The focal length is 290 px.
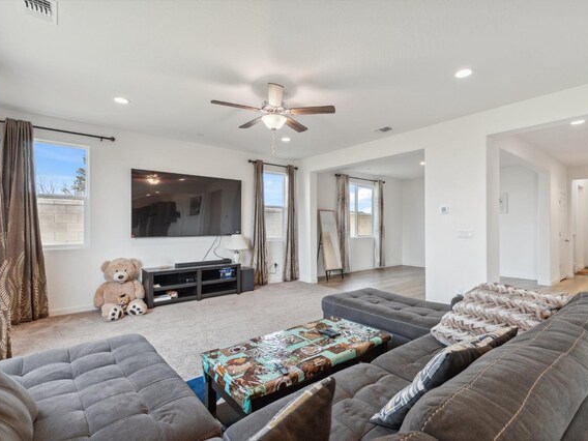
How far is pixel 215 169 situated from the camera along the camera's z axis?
545cm

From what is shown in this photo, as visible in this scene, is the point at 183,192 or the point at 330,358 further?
the point at 183,192

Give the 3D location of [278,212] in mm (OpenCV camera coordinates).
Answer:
(-310, -166, 6319)

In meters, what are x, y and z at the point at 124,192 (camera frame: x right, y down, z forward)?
(-2.57, -0.43, 4.58)

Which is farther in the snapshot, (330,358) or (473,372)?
(330,358)

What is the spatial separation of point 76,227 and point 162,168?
1.46 metres

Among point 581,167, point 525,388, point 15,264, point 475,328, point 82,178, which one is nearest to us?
point 525,388

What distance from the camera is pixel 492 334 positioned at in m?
1.23

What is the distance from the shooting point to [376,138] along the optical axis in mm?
4797

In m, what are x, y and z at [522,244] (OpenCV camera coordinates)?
(4.99, 0.53, 6.27)

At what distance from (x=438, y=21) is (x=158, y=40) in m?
2.09

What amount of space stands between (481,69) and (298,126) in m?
1.83

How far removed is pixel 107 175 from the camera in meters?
4.44

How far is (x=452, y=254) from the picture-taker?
12.6 ft

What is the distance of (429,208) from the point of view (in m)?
4.11

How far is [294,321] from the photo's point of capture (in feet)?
12.0

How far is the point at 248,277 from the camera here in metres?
5.35

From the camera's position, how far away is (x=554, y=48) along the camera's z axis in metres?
2.30

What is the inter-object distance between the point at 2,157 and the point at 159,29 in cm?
298

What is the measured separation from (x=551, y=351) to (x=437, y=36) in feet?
7.35

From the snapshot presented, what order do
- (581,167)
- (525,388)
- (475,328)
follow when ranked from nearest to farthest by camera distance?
(525,388), (475,328), (581,167)

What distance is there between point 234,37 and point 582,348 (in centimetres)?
265

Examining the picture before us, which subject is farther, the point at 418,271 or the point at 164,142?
the point at 418,271
